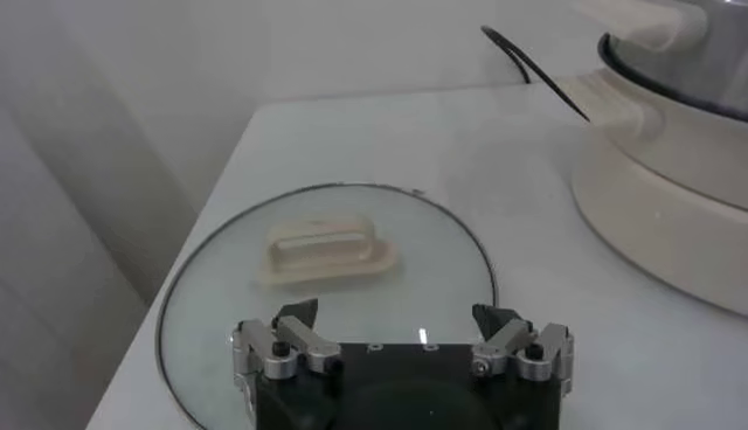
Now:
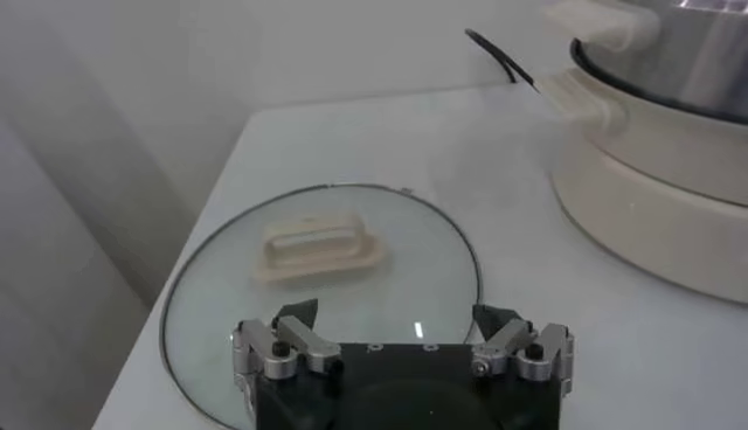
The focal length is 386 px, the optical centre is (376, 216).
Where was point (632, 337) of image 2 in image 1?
[658, 356]
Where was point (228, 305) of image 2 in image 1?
[229, 308]
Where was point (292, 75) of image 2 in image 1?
[301, 69]
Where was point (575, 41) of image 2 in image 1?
[602, 40]
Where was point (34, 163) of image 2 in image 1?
[33, 152]
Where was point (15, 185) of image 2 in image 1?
[13, 174]
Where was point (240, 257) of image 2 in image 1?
[242, 257]
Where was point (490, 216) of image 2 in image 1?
[505, 222]
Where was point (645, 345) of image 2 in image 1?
[673, 366]
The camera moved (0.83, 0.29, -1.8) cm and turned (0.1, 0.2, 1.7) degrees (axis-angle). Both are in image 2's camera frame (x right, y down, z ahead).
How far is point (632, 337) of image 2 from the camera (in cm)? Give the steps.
In image 1: (658, 356)
Lens distortion: small
Corrected for the turn = (658, 356) rotated by (-0.1, -0.2, -1.7) degrees = (660, 348)
Parallax in x = 660 - 632 = 28 px
Pixels from centre = 660 - 376 = 284 px
Depth = (focal length * move right - pixels from centre * move ahead) / parallax = (386 * 0.83 - 284 * (-1.8)) / 28 = (320.38 - (-511.2)) / 28 = 831.58 / 28 = 29.7 cm
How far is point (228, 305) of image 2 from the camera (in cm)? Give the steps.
In image 1: (229, 308)
Lens distortion: small
Corrected for the turn = (229, 308) rotated by (-0.1, -0.2, -1.7) degrees = (230, 313)
Parallax in y = 313 - 305 = 8 px, too small to triangulate
Depth: about 33.9 cm
